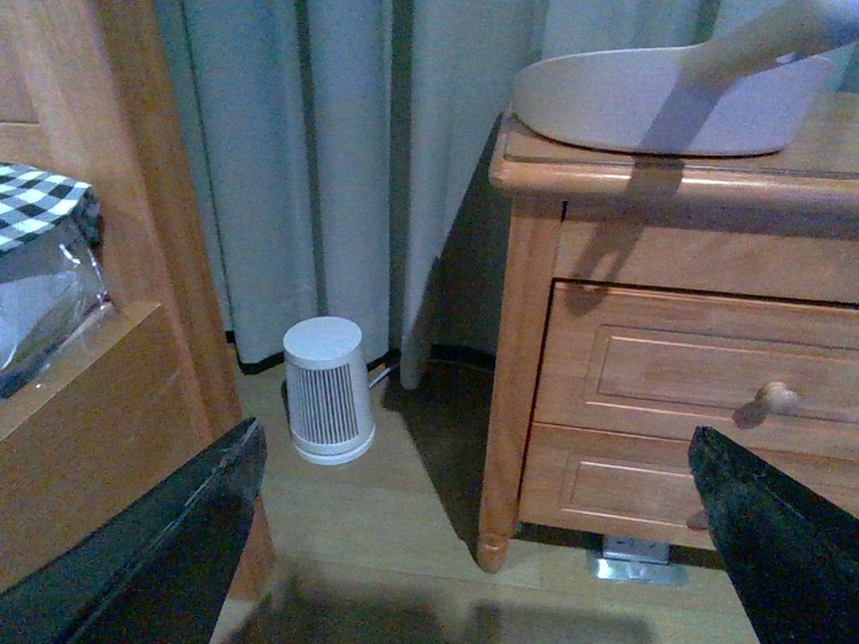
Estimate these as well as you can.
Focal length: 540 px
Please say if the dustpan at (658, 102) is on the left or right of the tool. right
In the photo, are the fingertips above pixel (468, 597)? yes
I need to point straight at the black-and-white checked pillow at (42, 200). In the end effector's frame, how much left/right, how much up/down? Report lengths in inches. 9.9 in left / 1.1 in down
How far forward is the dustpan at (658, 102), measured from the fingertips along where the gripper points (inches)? 11.8 in
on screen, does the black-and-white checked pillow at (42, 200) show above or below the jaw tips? above
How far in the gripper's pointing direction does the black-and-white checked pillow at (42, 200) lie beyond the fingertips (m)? 0.251 m
